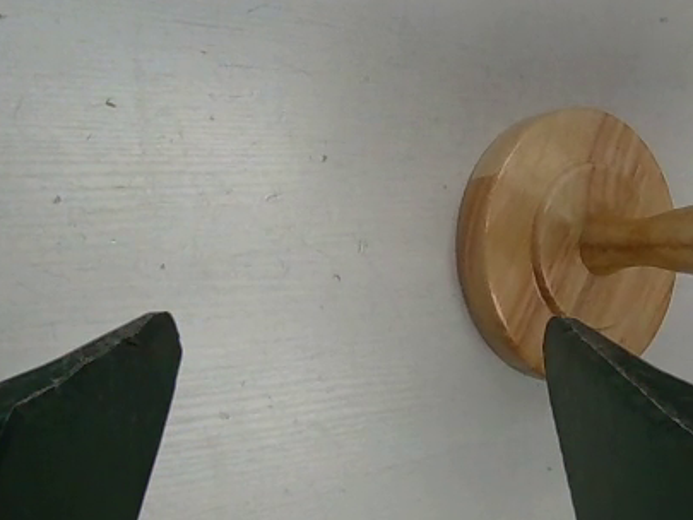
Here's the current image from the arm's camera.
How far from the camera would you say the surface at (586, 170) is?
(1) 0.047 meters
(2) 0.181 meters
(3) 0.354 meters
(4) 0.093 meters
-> 3
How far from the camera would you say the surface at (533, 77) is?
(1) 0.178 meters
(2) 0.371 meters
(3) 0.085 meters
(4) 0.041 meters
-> 2
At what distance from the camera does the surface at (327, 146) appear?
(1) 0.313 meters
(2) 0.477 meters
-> 1
